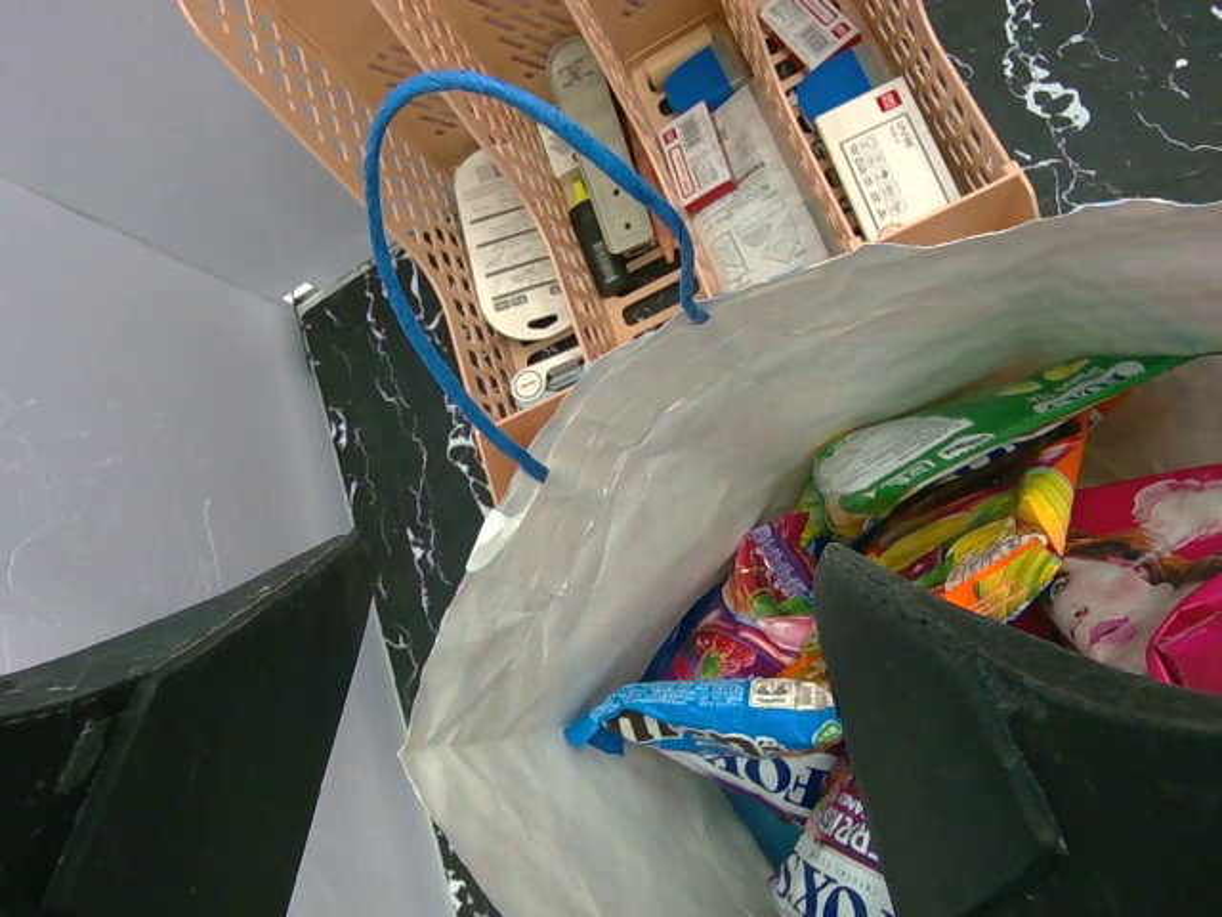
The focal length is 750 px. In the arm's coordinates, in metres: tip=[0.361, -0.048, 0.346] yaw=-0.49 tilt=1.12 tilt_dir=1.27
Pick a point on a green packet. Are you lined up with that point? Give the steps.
Green packet: at (993, 411)
Going straight down, the gripper lands at: (773, 598)
Gap right in the picture: about 0.097 m
Gap up in the picture: about 0.070 m
Picture right, in the arm's axes = (cos(yaw), sin(yaw)) = (cos(-0.49), sin(-0.49)) = (0.882, -0.471)
Picture up, in the arm's axes = (-sin(yaw), cos(yaw)) = (0.471, 0.882)
Move = gap right * picture right + gap up * picture up = 0.097 * (0.882, -0.471) + 0.070 * (0.471, 0.882) = (0.119, 0.016) m
Target = tip + move = (0.361, -0.048) + (0.119, 0.016) = (0.480, -0.032) m
Length of the move = sqrt(0.119^2 + 0.016^2) = 0.120 m
Lined up (within 0.02 m)? 0.120 >= 0.02, so no
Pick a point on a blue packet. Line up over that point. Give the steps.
Blue packet: at (716, 717)
Going straight down, the gripper lands at: (773, 598)
Gap right in the picture: about -0.015 m
Gap up in the picture: about -0.050 m
Picture right, in the arm's axes = (cos(yaw), sin(yaw)) = (cos(-0.49), sin(-0.49)) = (0.882, -0.471)
Picture up, in the arm's axes = (-sin(yaw), cos(yaw)) = (0.471, 0.882)
Move = gap right * picture right + gap up * picture up = -0.015 * (0.882, -0.471) + (-0.050) * (0.471, 0.882) = (-0.037, -0.037) m
Target = tip + move = (0.361, -0.048) + (-0.037, -0.037) = (0.324, -0.085) m
Length of the move = sqrt((-0.037)^2 + (-0.037)^2) = 0.052 m
Lined up before moving (within 0.02 m)? 0.052 >= 0.02, so no
